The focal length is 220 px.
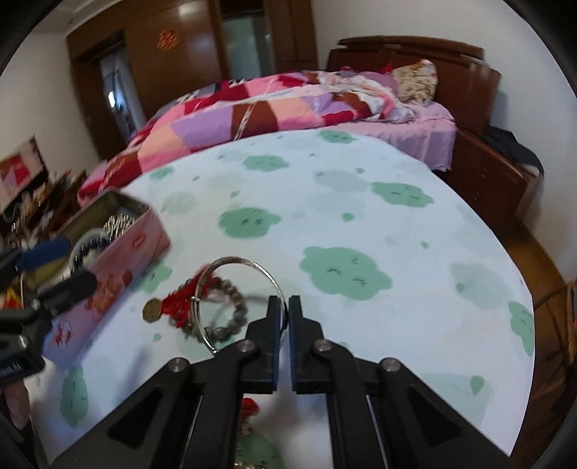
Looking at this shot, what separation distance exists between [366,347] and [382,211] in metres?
0.132

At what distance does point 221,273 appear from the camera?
180 mm

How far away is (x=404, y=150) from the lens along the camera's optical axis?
2.830 ft

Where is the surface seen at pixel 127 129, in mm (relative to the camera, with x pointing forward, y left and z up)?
(3005, 2948, 2222)

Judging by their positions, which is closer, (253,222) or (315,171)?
(253,222)

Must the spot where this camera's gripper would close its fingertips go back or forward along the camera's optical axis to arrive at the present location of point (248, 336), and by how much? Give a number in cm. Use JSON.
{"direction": "back", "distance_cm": 4.2}

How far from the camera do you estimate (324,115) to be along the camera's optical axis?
813mm

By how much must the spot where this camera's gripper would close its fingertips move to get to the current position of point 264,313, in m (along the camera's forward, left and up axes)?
(0.021, 0.013, -0.011)

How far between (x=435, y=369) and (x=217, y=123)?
895mm

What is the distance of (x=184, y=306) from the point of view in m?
0.153

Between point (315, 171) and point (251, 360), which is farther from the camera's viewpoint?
point (315, 171)

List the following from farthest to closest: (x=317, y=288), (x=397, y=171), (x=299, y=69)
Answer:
(x=299, y=69) → (x=397, y=171) → (x=317, y=288)

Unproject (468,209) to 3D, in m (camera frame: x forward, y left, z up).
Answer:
(0.180, -0.211, 0.042)

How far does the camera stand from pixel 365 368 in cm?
6.7

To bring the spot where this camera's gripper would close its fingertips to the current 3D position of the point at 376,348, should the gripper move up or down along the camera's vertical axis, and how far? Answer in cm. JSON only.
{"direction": "down", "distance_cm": 2.7}

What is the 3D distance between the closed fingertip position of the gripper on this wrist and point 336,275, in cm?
5.4

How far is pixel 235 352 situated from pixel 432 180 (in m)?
0.281

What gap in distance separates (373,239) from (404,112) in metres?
1.067

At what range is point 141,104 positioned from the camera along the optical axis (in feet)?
7.168

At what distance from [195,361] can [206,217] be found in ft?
0.510

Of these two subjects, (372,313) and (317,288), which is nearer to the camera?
(372,313)

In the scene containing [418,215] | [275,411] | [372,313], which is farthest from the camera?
[418,215]

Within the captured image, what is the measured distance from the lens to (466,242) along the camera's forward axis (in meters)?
0.153

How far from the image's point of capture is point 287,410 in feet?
0.335

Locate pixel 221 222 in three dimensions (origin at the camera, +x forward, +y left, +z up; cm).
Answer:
(22.6, 6.3, 2.5)

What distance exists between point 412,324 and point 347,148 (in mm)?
259

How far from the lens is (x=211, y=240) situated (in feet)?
0.687
